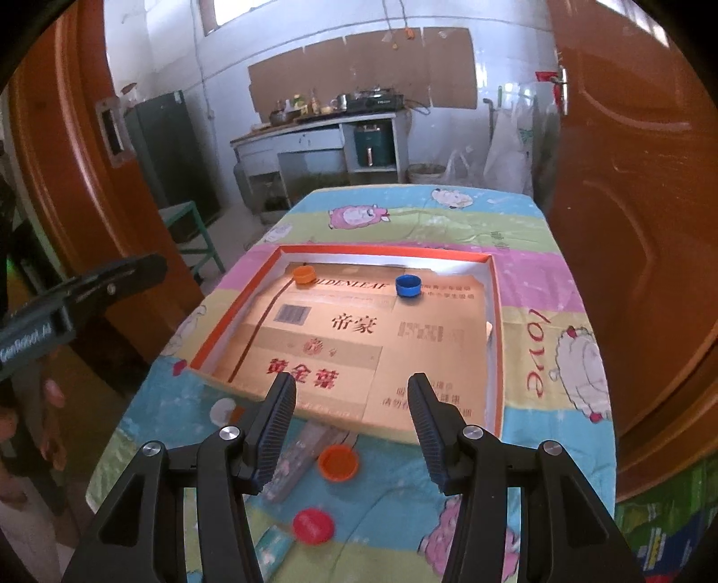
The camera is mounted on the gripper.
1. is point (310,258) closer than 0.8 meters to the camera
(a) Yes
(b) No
a
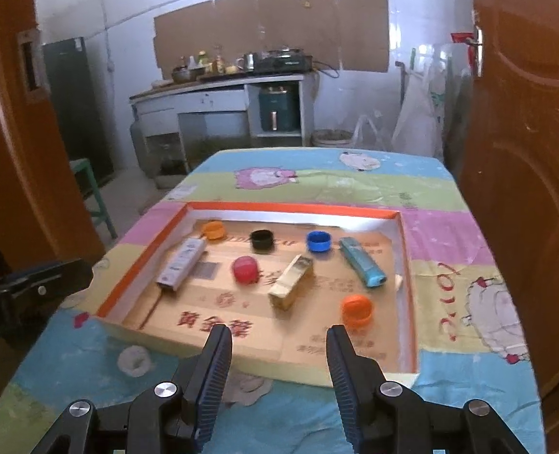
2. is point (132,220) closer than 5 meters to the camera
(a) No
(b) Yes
b
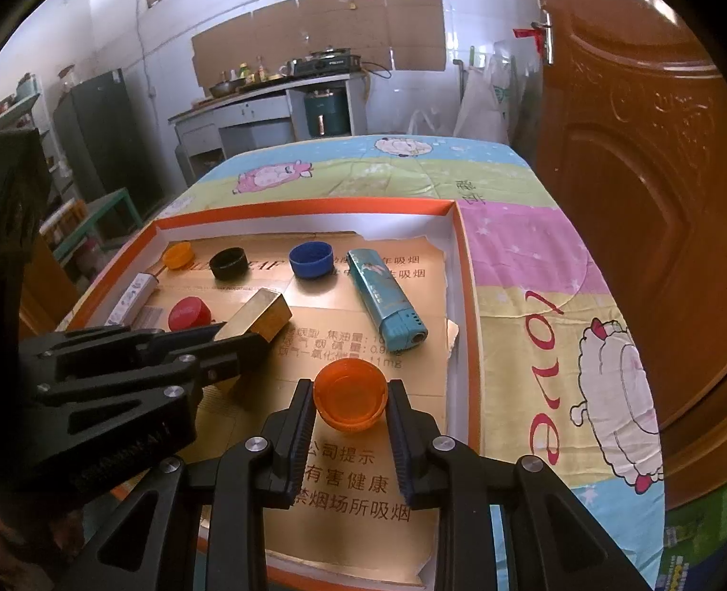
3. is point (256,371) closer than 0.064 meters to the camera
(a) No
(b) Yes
a
